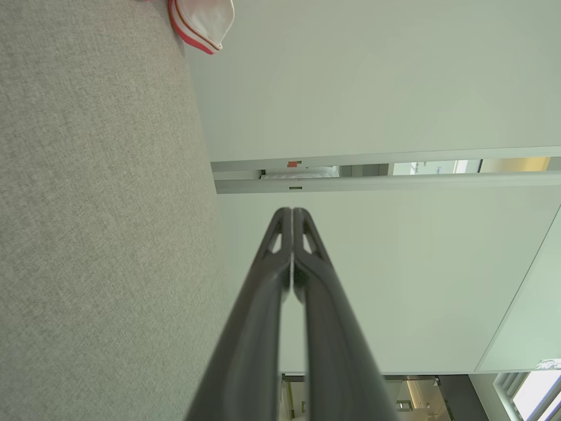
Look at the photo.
What's the distance from my viewpoint to the surface at (273, 143)? [m]
Answer:
Around 0.734 m.
Looking at this photo, what's the depth of the surface at (469, 19)? [m]
Answer:
Looks like 0.562 m.
distance camera the surface at (441, 60)
[m]
Answer:
Approximately 0.608 m.
